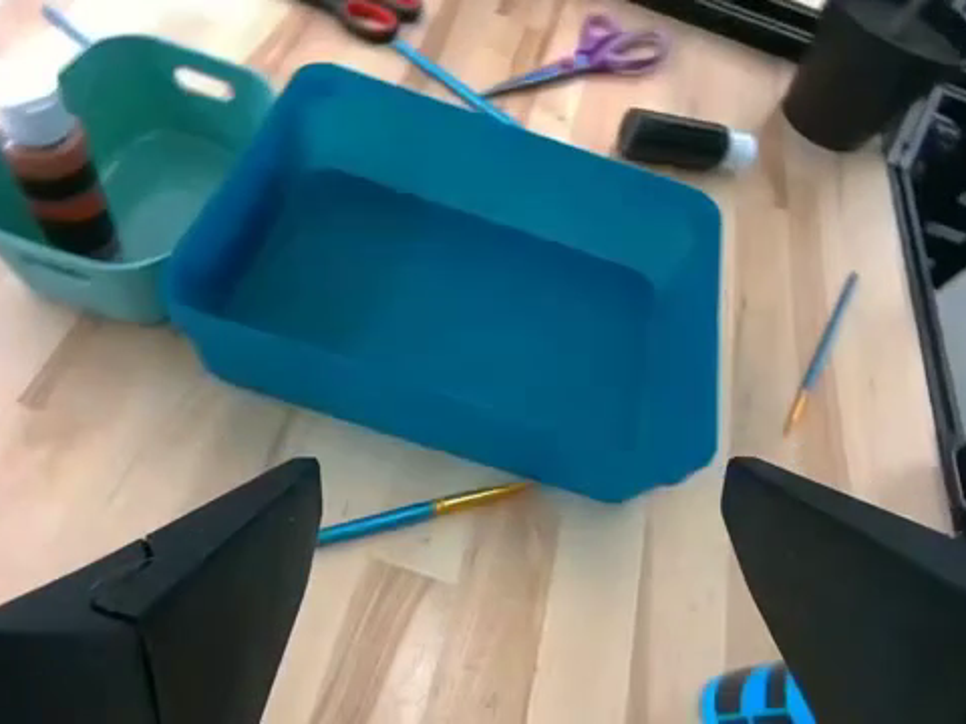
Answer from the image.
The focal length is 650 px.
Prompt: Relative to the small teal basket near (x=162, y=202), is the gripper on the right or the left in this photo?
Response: right

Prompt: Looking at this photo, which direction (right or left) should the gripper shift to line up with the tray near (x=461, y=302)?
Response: left

